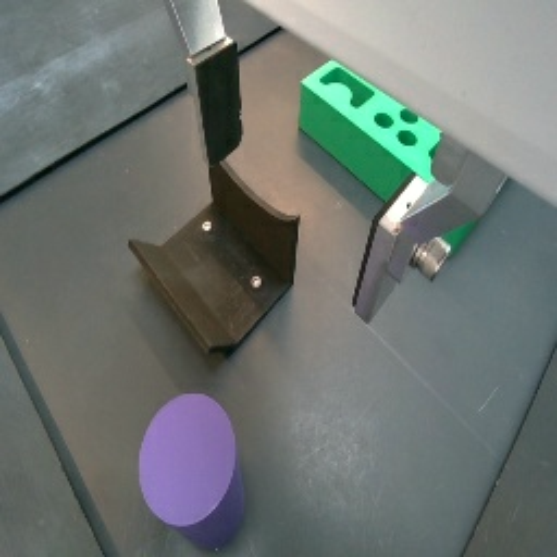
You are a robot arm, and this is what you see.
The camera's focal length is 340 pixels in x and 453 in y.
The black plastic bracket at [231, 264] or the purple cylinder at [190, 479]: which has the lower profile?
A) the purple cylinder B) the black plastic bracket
B) the black plastic bracket
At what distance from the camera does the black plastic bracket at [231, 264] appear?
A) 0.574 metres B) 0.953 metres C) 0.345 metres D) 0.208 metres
C) 0.345 metres
